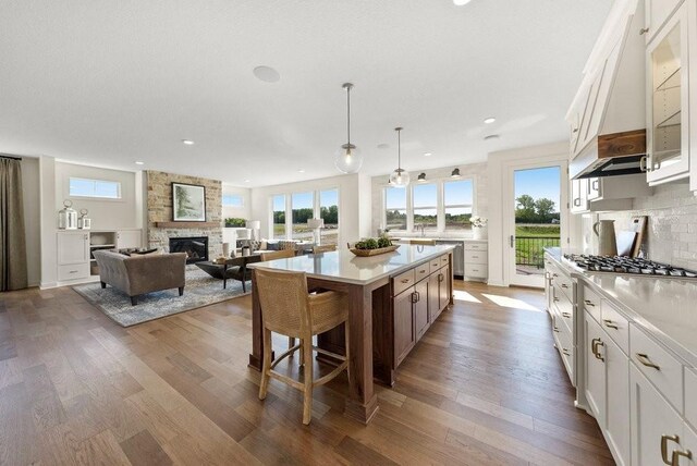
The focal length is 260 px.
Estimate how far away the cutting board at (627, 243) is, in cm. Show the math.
Edge pixels: (626, 230), (626, 256)
True size: about 22.4 cm
Apparent size = 256 - 230 = 26 px
Depth = focal length * true size / apparent size = 260 * 22.4 / 26 = 224.0 cm
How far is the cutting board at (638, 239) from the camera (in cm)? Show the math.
Edge pixels: (641, 215), (637, 257)
True size: about 34.7 cm
Apparent size = sqrt((641 - 637)^2 + (257 - 215)^2) = 42 px
Depth = focal length * true size / apparent size = 260 * 34.7 / 42 = 214.8 cm
